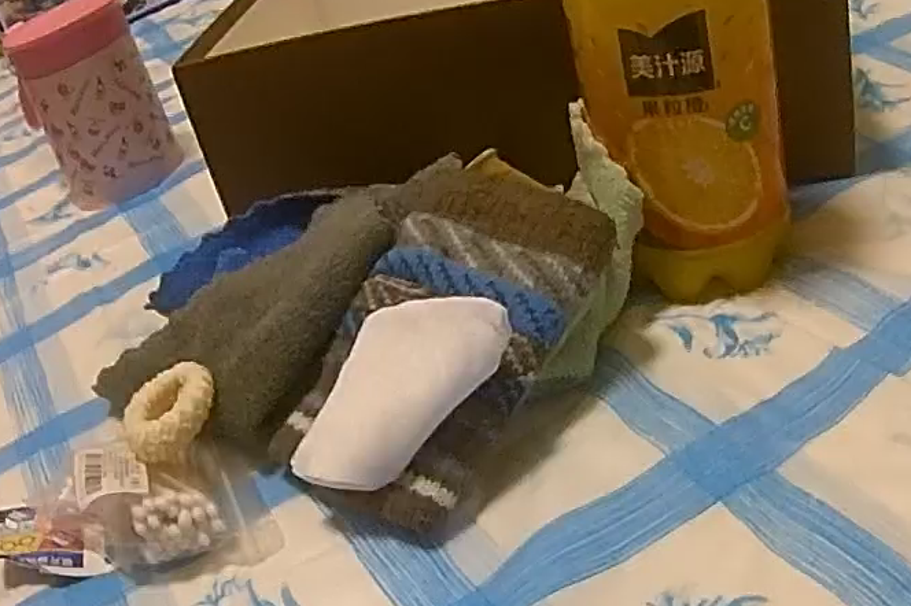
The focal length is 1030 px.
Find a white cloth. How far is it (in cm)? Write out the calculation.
Pixel: (416, 358)
Edges: (305, 479), (475, 296)
Apparent span = √((475 - 305)² + (479 - 296)²) = 250 px
Actual span ≈ 9.1 cm
Depth = focal length × actual span / apparent span = 1030 × 9.1 / 250 = 37.5 cm
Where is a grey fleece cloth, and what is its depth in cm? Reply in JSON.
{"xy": [255, 326], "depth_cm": 42.6}
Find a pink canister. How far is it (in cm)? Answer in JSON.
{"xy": [80, 73], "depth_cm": 61.1}
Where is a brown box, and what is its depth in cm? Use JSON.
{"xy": [386, 48], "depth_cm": 47.5}
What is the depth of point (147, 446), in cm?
39.1
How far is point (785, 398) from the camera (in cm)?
39.4
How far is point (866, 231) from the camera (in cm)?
46.9
